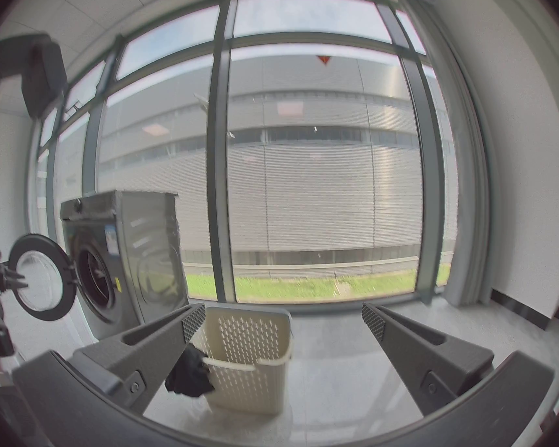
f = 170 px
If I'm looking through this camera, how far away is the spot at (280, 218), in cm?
Approximately 105.1 cm
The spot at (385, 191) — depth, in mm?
Approximately 979 mm
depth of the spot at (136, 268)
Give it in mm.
Approximately 539 mm
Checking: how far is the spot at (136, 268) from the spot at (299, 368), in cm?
Approximately 85.3 cm
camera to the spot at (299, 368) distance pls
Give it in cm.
Approximately 66.7 cm
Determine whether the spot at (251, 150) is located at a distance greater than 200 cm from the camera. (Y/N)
N
